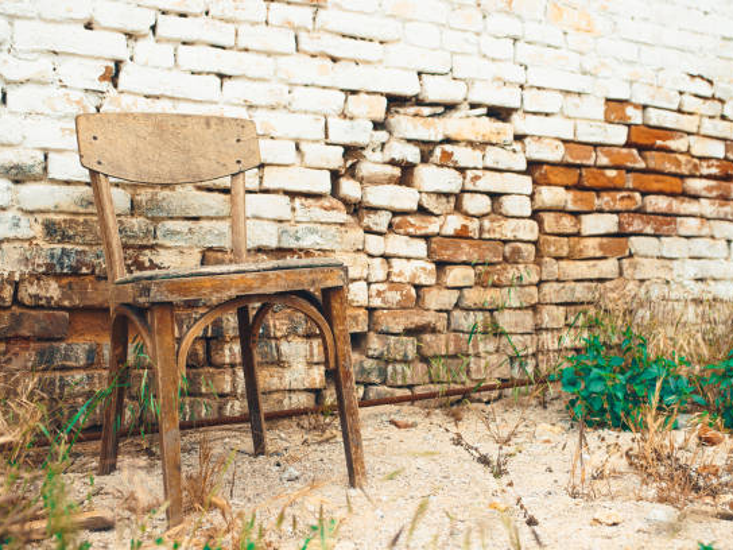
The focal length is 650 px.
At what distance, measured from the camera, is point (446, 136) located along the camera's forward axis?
2786 millimetres

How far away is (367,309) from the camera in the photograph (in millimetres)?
2705

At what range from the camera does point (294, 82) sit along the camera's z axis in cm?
254

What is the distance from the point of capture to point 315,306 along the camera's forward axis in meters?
1.93

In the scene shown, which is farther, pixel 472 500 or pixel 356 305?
pixel 356 305

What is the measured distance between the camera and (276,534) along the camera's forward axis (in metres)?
1.57

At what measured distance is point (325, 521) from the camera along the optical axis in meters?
1.65

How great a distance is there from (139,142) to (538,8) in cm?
188

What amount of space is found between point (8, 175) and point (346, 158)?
122 centimetres

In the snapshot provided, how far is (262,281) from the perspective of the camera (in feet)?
5.52

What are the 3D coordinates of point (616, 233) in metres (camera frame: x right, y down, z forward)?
(1.21, -0.20, 3.14)

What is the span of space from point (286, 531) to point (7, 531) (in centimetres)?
61

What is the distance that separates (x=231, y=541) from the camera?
1.52 m

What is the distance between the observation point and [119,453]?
2.24m

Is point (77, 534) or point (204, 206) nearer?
point (77, 534)

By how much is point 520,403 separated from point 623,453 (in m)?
0.81

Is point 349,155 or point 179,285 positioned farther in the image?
point 349,155

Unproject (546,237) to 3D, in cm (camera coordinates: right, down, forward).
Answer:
(83, -17, 299)

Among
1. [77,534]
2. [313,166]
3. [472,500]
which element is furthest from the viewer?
[313,166]

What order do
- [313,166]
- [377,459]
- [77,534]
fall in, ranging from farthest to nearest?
[313,166] > [377,459] > [77,534]

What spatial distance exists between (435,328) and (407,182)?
64cm

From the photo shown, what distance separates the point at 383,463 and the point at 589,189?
174 cm

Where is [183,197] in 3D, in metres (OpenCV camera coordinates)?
(-0.67, -0.28, 2.41)
